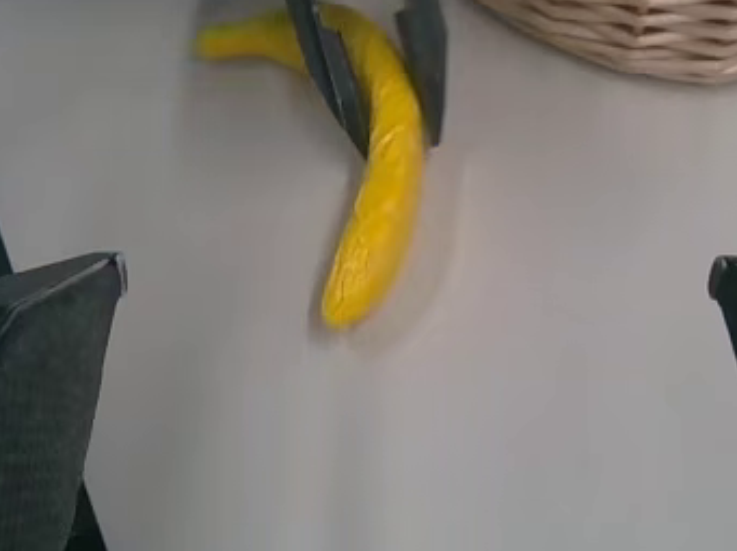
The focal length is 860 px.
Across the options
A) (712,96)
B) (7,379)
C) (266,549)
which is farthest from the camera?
(712,96)

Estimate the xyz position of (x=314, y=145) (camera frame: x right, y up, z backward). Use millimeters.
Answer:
(-22, 52, -341)

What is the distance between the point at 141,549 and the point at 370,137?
160 millimetres

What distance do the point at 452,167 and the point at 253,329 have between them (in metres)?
0.101

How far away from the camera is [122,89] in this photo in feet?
1.186

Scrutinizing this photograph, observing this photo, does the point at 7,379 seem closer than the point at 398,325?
Yes

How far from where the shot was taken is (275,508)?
269 millimetres

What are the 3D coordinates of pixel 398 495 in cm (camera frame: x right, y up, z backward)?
(0.9, -6.8, -26.9)

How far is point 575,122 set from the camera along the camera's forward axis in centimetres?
34.5

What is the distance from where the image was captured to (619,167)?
333 mm

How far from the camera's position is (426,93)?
31.6cm

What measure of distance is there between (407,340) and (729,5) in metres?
0.172

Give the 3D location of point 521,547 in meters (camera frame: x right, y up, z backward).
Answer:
(0.046, -0.081, -0.260)

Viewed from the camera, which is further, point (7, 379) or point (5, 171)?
point (5, 171)

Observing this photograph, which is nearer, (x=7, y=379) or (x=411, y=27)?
(x=7, y=379)

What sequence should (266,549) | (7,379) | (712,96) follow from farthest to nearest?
(712,96)
(266,549)
(7,379)

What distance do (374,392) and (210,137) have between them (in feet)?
0.429

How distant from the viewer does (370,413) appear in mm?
283

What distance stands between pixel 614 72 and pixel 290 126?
5.50 inches

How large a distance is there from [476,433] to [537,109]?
0.469ft

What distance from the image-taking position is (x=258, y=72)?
0.363 meters

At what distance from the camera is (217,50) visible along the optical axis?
359 mm

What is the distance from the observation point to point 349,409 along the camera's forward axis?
0.284 metres
